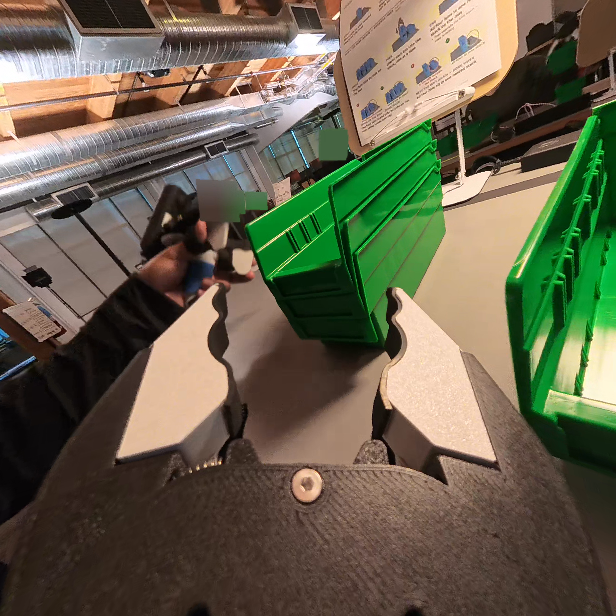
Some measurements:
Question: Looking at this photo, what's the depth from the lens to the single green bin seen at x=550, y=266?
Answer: It's 119 mm away.

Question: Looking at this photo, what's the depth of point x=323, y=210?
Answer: It's 317 mm away.

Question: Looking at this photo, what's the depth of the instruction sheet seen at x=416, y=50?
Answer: It's 491 mm away.

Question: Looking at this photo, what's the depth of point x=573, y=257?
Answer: It's 129 mm away.

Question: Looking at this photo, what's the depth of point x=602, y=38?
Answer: It's 1051 mm away.

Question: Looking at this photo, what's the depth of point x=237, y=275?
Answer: It's 409 mm away.

